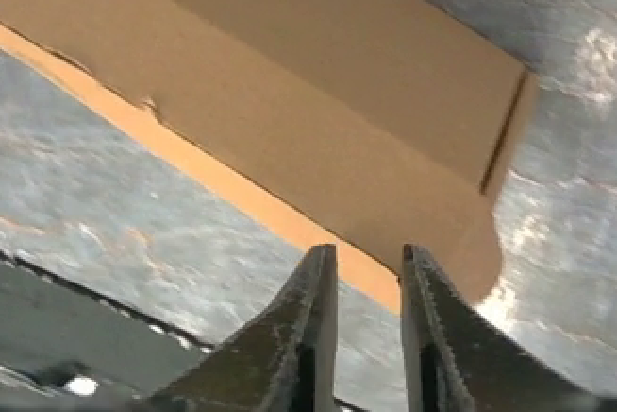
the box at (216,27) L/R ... Left.
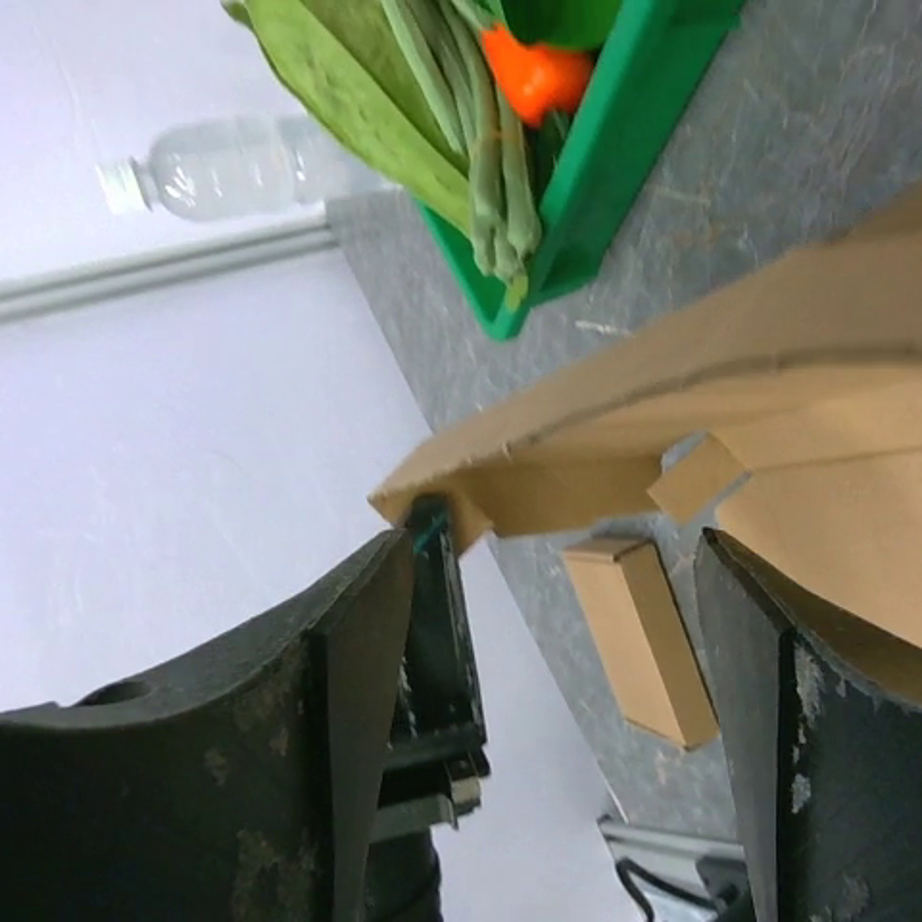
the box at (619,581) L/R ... Right.
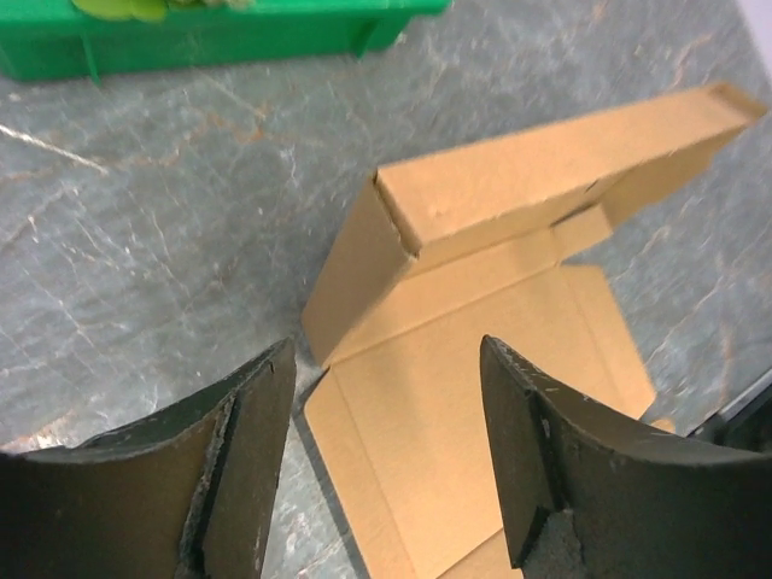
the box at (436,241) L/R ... Right.
